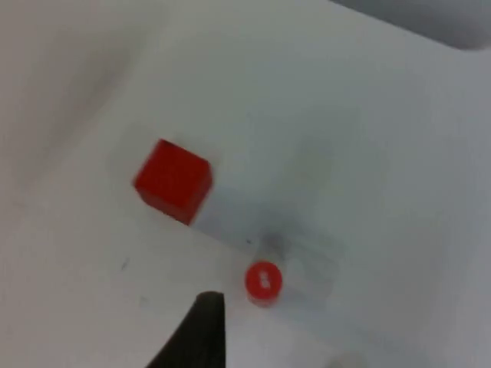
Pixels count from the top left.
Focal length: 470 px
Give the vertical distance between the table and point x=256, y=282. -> 59 millimeters
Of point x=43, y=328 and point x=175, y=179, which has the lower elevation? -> Point x=43, y=328
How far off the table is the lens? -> 412 millimeters
